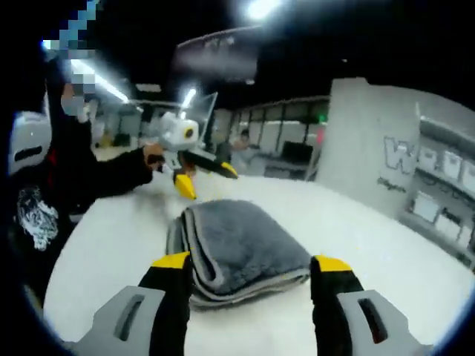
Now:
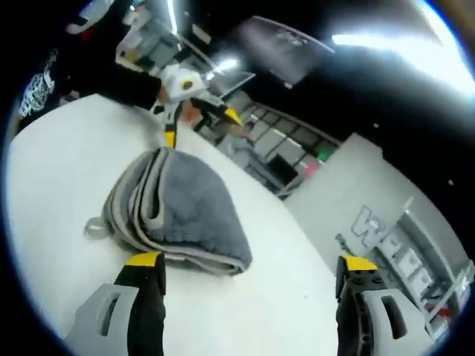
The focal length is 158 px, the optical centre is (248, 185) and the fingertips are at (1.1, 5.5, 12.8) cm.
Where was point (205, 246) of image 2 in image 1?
[269, 274]
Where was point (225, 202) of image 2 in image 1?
[267, 223]
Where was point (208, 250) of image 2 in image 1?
[273, 275]
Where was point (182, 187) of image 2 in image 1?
[223, 235]
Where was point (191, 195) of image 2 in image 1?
[233, 237]
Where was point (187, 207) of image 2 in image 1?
[236, 251]
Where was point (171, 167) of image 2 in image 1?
[203, 223]
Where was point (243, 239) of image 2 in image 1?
[298, 247]
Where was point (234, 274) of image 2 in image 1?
[304, 280]
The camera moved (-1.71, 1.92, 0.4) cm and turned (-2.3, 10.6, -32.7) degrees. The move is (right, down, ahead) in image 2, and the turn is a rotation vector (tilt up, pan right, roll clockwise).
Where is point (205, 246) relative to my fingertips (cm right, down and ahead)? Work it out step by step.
In image 1: (269, 274)
Lens distortion: too large to triangulate
Depth by eye ≈ 14.6 cm
Right of the camera ≈ -4.3 cm
Down from the camera ≈ 6.1 cm
From the fingertips = (right, down, depth) − fingertips = (-4.3, 6.1, 14.6) − (1.1, 5.5, 12.8) = (-5.4, 0.6, 1.8) cm
Would the fingertips close on that exact spot? no
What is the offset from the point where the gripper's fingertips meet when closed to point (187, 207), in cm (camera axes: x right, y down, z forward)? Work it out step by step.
In image 1: (236, 251)
Lens distortion: too large to triangulate
Depth by eye ≈ 16.3 cm
Right of the camera ≈ -6.7 cm
Down from the camera ≈ 2.4 cm
From the fingertips = (right, down, depth) − fingertips = (-6.7, 2.4, 16.3) − (1.1, 5.5, 12.8) = (-7.8, -3.1, 3.5) cm
Would the fingertips close on that exact spot? no
